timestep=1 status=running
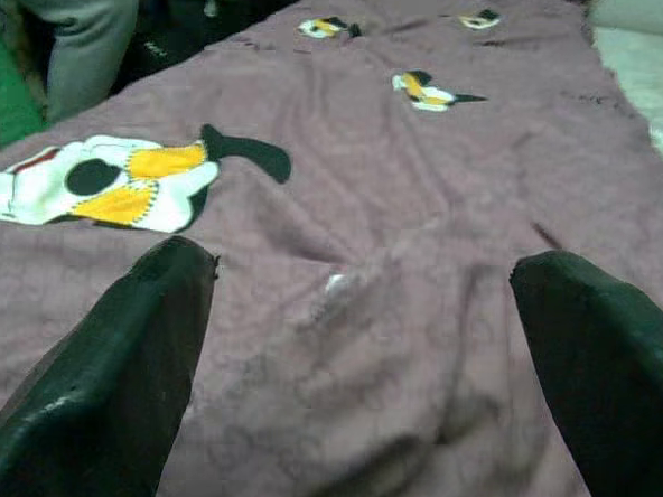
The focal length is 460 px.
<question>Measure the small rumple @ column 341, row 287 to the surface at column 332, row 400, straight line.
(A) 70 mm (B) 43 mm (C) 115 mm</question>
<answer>(B) 43 mm</answer>
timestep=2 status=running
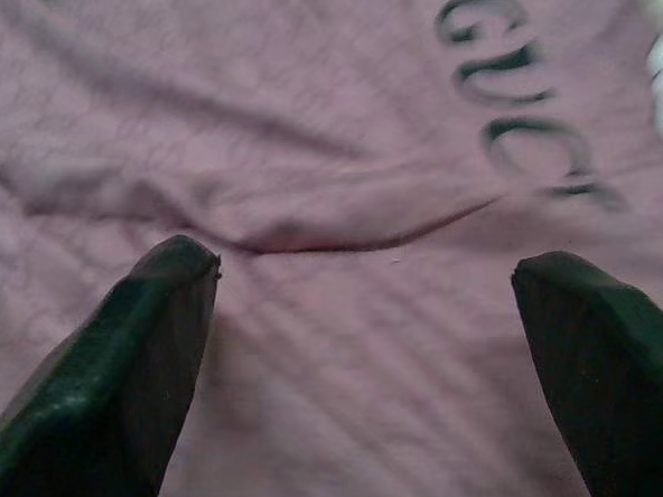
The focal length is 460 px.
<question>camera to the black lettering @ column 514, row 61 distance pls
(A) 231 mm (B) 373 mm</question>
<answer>(A) 231 mm</answer>
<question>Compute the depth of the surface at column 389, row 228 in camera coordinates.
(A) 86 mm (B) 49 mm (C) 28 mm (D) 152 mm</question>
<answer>(D) 152 mm</answer>
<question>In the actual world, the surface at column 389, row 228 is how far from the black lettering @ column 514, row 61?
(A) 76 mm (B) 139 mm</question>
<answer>(B) 139 mm</answer>
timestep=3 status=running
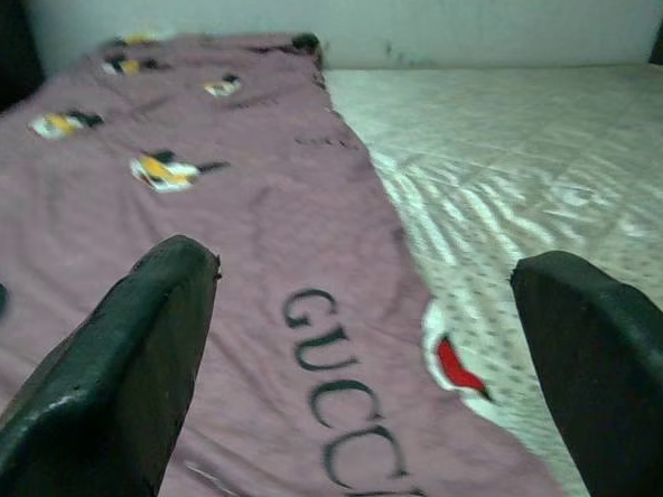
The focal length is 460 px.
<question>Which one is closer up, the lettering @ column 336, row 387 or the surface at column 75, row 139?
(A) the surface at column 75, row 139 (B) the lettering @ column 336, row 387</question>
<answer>(B) the lettering @ column 336, row 387</answer>
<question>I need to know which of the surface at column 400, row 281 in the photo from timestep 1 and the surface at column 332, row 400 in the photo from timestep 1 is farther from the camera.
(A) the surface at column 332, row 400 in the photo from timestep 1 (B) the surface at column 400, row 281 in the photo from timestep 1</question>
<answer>(B) the surface at column 400, row 281 in the photo from timestep 1</answer>
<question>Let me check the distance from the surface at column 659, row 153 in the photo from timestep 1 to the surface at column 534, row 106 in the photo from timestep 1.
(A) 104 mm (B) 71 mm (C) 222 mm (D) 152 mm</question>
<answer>(D) 152 mm</answer>
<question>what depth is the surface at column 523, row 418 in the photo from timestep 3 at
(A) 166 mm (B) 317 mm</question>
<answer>(B) 317 mm</answer>
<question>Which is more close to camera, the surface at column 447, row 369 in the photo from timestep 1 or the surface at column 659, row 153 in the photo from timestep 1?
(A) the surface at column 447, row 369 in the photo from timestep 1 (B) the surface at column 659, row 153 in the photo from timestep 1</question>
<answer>(A) the surface at column 447, row 369 in the photo from timestep 1</answer>
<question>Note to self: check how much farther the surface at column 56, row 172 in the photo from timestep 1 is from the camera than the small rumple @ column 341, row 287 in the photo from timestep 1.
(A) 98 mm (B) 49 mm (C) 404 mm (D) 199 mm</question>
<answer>(D) 199 mm</answer>
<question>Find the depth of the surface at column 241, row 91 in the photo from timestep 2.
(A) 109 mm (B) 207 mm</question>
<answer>(B) 207 mm</answer>
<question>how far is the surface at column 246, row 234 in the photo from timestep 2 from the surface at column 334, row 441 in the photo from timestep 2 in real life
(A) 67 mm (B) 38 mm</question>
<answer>(A) 67 mm</answer>
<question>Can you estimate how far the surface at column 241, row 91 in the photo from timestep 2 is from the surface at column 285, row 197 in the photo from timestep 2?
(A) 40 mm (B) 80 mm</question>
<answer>(B) 80 mm</answer>
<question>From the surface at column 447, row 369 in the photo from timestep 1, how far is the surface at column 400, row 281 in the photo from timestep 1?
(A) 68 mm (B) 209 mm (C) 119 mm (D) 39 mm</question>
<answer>(D) 39 mm</answer>
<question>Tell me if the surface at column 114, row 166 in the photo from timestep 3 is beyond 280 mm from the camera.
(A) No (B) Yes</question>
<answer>(B) Yes</answer>
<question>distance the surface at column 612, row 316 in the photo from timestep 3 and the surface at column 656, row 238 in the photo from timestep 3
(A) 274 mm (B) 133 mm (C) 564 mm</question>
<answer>(C) 564 mm</answer>
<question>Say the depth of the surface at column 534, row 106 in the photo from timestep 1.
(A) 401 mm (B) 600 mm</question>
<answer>(B) 600 mm</answer>
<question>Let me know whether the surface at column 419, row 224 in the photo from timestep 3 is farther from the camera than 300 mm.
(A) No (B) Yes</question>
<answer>(B) Yes</answer>
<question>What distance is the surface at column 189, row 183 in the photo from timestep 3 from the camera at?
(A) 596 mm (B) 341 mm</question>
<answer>(A) 596 mm</answer>
